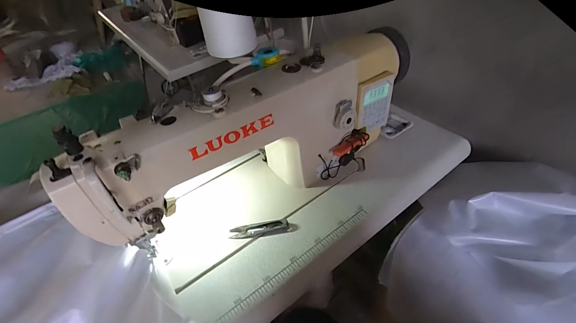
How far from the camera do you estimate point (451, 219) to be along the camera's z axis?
0.630m

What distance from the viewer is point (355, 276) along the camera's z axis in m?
1.123

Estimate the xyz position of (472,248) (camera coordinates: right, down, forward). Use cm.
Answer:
(38.9, 18.3, 60.2)

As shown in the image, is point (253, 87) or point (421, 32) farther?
point (421, 32)

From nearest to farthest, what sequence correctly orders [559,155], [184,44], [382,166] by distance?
1. [382,166]
2. [559,155]
3. [184,44]

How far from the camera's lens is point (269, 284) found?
42.6 centimetres

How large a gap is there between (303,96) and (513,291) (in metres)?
0.544

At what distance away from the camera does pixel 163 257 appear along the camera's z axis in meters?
0.480

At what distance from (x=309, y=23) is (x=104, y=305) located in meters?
0.717

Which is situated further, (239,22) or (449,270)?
(239,22)

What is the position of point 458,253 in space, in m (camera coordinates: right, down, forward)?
(0.360, 0.194, 0.602)

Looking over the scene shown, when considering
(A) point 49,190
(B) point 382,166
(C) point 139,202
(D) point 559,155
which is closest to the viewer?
(A) point 49,190

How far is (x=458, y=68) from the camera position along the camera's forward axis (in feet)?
2.632

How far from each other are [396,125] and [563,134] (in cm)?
51.0

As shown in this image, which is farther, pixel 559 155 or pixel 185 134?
pixel 559 155

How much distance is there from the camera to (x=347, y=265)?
1.148 meters

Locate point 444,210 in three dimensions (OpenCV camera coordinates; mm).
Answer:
(365, 115, 665)

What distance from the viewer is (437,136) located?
2.103 feet

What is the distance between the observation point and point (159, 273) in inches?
16.98

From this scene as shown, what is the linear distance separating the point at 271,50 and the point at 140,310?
0.434 m

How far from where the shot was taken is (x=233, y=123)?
389mm

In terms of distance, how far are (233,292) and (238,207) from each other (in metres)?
0.174

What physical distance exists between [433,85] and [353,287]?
2.602ft
